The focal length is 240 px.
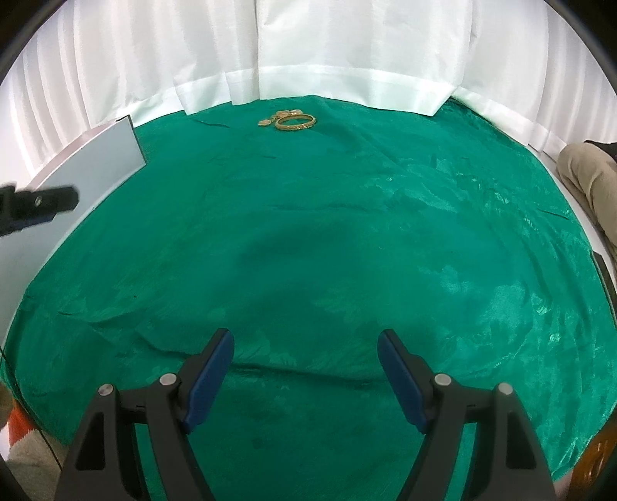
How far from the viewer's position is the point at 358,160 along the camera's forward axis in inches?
9.74

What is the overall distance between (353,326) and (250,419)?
81mm

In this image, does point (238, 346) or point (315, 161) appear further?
point (315, 161)

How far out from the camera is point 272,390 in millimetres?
115

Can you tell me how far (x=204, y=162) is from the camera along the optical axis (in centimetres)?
27.7

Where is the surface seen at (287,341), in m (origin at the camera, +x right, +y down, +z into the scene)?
(-0.010, 0.044, 0.132)

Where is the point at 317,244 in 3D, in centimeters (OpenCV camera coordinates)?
(0.9, -1.5, 17.7)

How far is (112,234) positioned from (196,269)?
150mm

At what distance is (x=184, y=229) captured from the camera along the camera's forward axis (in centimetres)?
19.6

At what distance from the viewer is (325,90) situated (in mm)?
431

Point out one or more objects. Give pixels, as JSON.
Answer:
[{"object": "bangle", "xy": [295, 121]}]

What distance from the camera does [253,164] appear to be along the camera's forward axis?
10.20 inches

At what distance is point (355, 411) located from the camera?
0.106 m

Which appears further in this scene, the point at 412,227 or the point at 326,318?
the point at 412,227

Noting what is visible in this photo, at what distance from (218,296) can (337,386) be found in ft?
0.313

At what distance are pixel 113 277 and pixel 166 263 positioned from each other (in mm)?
64

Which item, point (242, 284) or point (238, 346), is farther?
point (242, 284)

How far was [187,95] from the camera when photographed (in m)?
0.424
